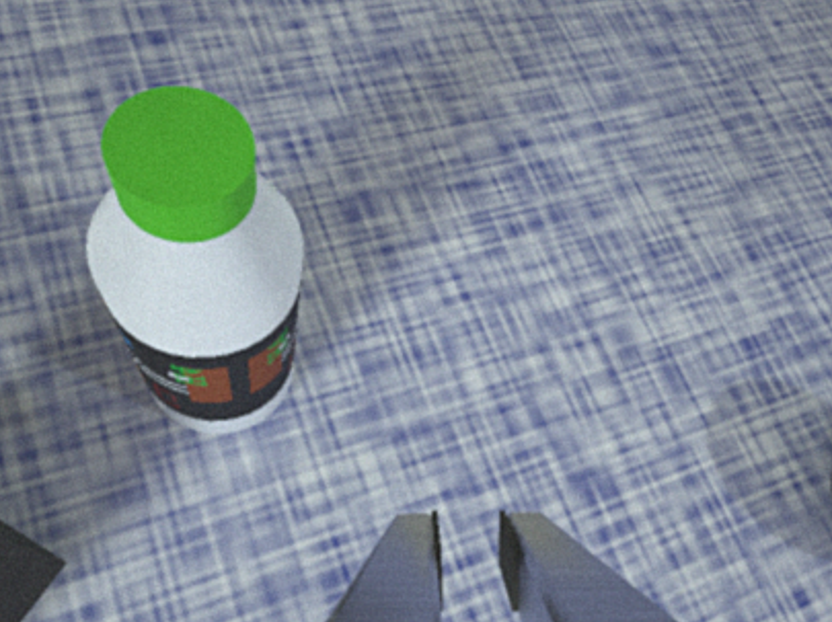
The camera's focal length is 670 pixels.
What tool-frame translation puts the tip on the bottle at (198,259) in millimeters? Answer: left 57 mm, then up 50 mm, then forward 35 mm
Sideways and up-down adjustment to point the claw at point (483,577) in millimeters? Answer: right 16 mm, then down 63 mm
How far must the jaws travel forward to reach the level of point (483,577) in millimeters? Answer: 106 mm
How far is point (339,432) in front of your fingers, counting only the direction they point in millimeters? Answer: 124 mm
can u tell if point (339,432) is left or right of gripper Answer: left
